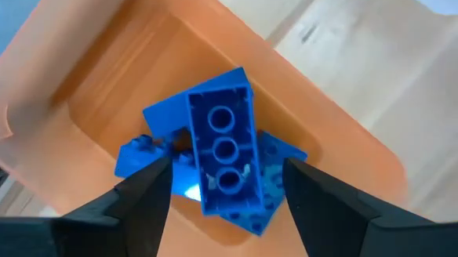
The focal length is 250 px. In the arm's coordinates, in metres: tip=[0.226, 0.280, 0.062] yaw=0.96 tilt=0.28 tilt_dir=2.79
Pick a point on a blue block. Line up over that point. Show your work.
Blue block: at (223, 150)
Going straight down, the gripper lands at: (231, 160)
Offset right in the picture ~ -0.005 m
Offset up in the picture ~ 0.005 m
Picture right, in the arm's axes = (cos(yaw), sin(yaw)) = (cos(0.96), sin(0.96)) = (0.574, 0.819)
Picture up, in the arm's axes = (-sin(yaw), cos(yaw)) = (-0.819, 0.574)
Move = offset right * picture right + offset up * picture up = -0.005 * (0.574, 0.819) + 0.005 * (-0.819, 0.574) = (-0.007, -0.001) m
New position = tip + move = (0.226, 0.280) + (-0.007, -0.001) = (0.219, 0.279) m
Length of the move = sqrt((-0.007)**2 + (-0.001)**2) = 0.007 m
Lined up already (within 0.02 m)? 0.007 < 0.02, so yes
